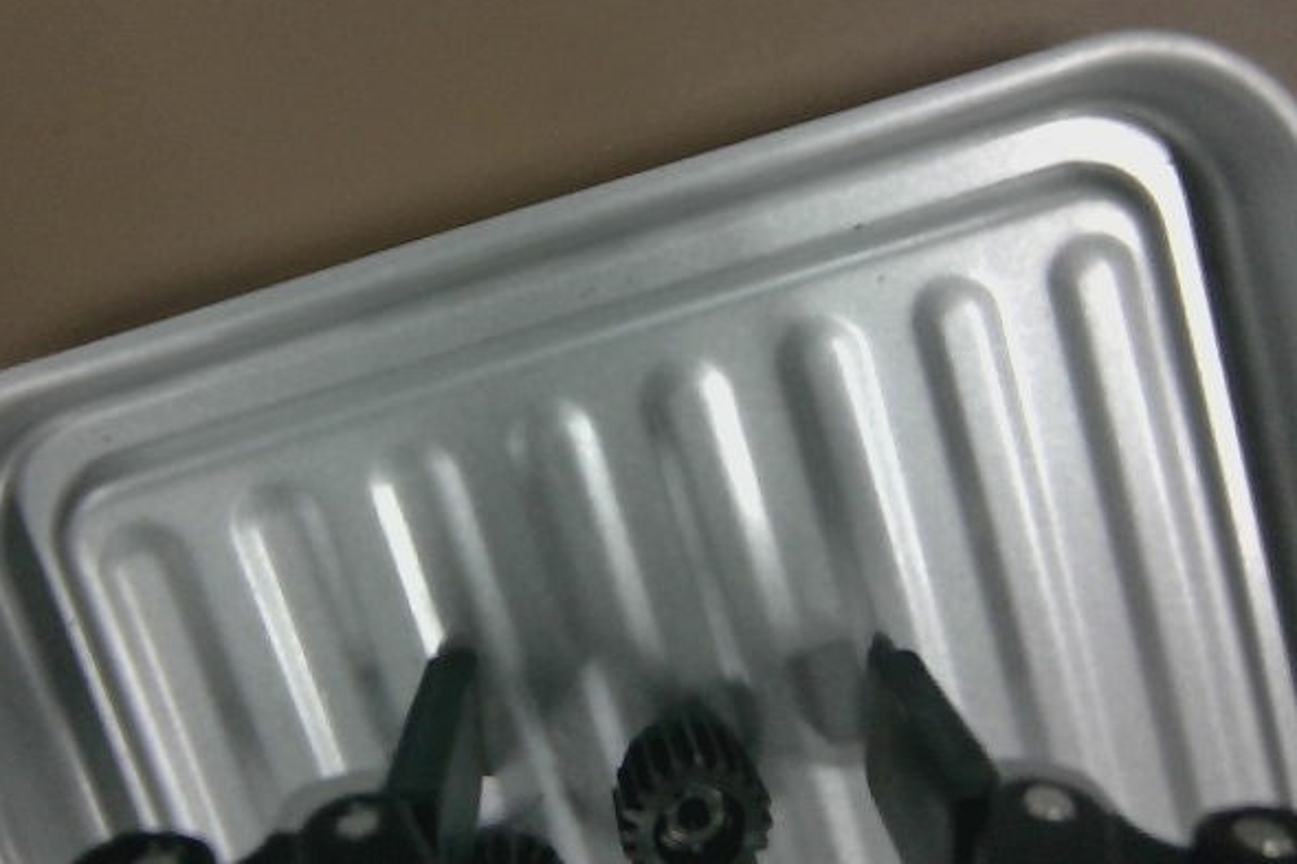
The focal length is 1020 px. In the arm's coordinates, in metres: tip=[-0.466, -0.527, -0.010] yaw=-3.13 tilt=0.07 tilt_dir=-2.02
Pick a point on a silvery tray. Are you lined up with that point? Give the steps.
Silvery tray: pixel (552, 295)
Spot straight below the gripper: (673, 704)
Error right in the picture ~ -0.017 m
Error up in the picture ~ 0.064 m
Picture right, in the arm's axes = (cos(yaw), sin(yaw)) = (cos(-3.13), sin(-3.13)) = (-1.000, -0.012)
Picture up, in the arm's axes = (-sin(yaw), cos(yaw)) = (0.012, -1.000)
Move = error right * picture right + error up * picture up = -0.017 * (-1.000, -0.012) + 0.064 * (0.012, -1.000) = (0.018, -0.064) m
Goal = tip + move = (-0.466, -0.527) + (0.018, -0.064) = (-0.448, -0.591) m
Length of the move = sqrt(0.018**2 + (-0.064)**2) = 0.066 m
Lined up (within 0.02 m)? 0.066 >= 0.02, so no
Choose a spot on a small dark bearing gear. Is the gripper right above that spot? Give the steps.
Small dark bearing gear: pixel (693, 805)
Spot straight below the gripper: (673, 704)
Error right in the picture ~ 0.001 m
Error up in the picture ~ -0.009 m
Picture right, in the arm's axes = (cos(yaw), sin(yaw)) = (cos(-3.13), sin(-3.13)) = (-1.000, -0.012)
Picture up, in the arm's axes = (-sin(yaw), cos(yaw)) = (0.012, -1.000)
Move = error right * picture right + error up * picture up = 0.001 * (-1.000, -0.012) + (-0.009) * (0.012, -1.000) = (-0.001, 0.009) m
Goal = tip + move = (-0.466, -0.527) + (-0.001, 0.009) = (-0.467, -0.518) m
Length of the move = sqrt((-0.001)**2 + 0.009**2) = 0.009 m
Lined up (within 0.02 m)? 0.009 < 0.02, so yes
